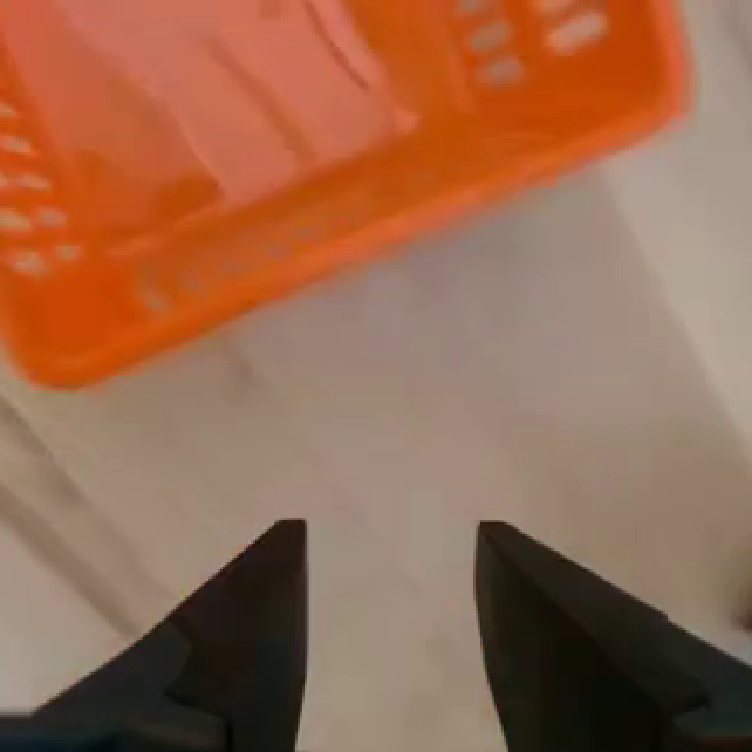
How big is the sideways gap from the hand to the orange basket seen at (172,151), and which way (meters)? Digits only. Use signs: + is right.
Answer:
-0.044
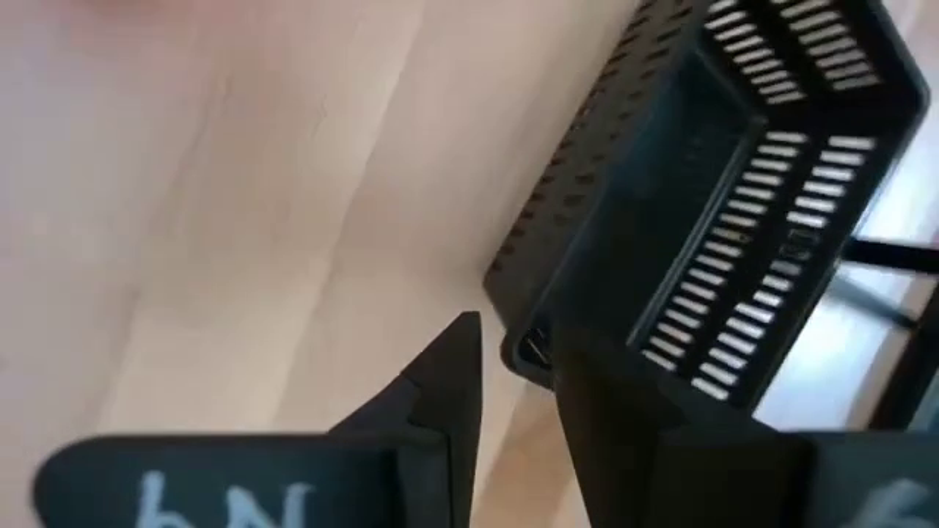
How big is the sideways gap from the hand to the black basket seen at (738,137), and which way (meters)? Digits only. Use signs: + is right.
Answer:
+0.108
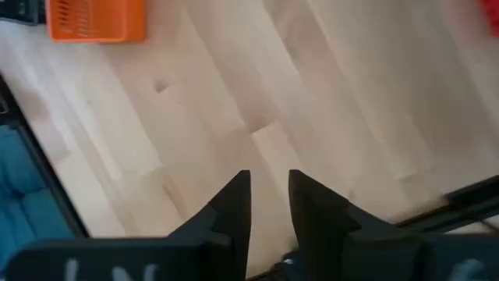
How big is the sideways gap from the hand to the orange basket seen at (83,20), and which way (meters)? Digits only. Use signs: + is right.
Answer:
-0.254
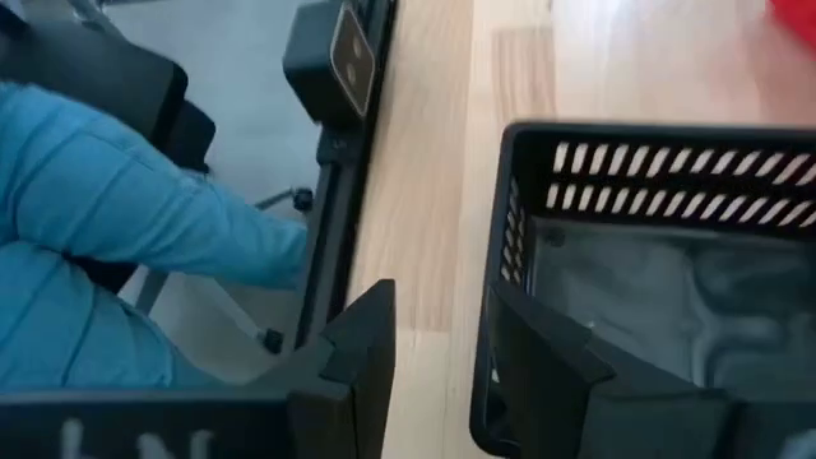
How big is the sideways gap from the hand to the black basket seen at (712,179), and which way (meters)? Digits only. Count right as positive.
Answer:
+0.105
